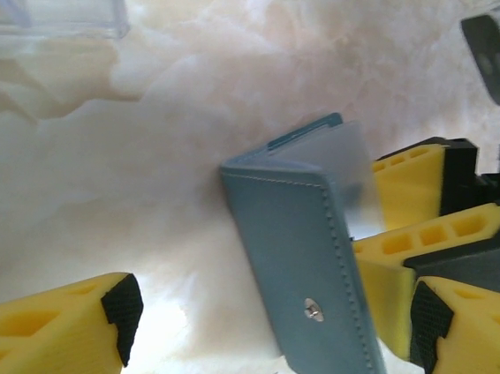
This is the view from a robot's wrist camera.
Q1. How far must the end effector move forward until its tips are level with the card holder located at 300,259, in mm? Reply in plain English.
A1. In the pointing direction, the distance still to close between the jaws and the card holder located at 300,259 is 27 millimetres.

Q2. How far do I shift left or right to line up with the card holder located at 300,259, in mm? Reply in plain English.
A2. The side-to-side move that centers the gripper on the card holder located at 300,259 is 9 millimetres right.

